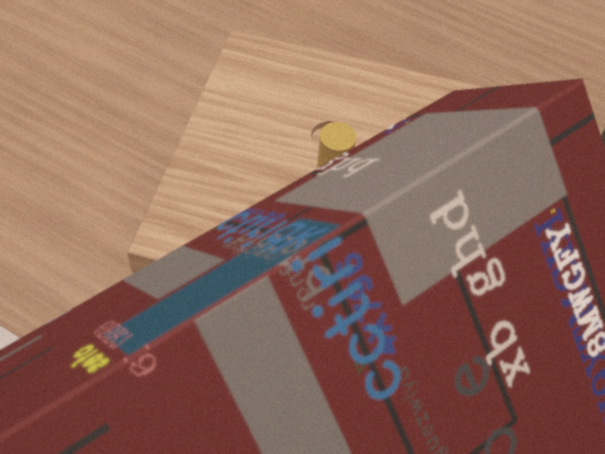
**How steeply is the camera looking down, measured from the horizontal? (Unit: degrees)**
56

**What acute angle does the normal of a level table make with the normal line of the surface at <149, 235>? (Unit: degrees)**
0

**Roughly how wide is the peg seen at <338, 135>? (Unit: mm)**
12

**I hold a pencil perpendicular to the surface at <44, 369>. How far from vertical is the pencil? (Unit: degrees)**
45

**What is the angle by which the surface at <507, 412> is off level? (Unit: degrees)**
45

